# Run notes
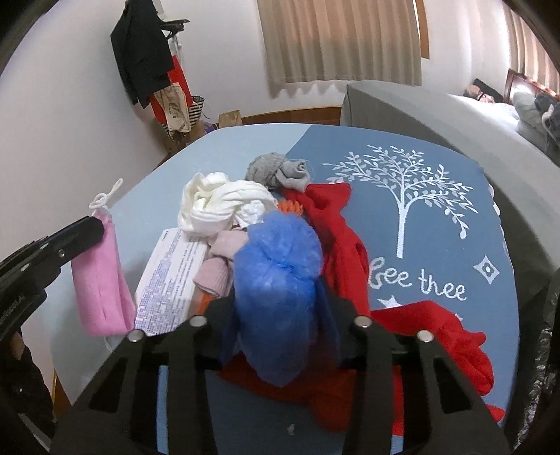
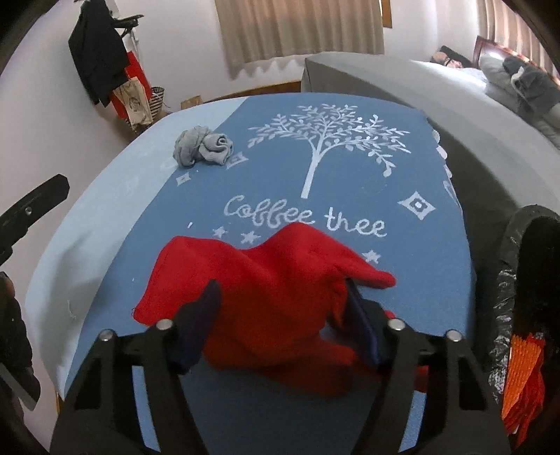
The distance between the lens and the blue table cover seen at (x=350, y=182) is 0.175 metres.
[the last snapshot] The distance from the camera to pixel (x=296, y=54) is 1.459 metres.
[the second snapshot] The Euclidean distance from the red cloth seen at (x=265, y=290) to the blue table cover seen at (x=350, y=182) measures 0.119 metres.
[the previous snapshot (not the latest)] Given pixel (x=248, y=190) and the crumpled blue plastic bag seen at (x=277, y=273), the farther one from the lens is pixel (x=248, y=190).
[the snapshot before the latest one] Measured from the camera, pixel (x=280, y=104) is 1.802 metres away.
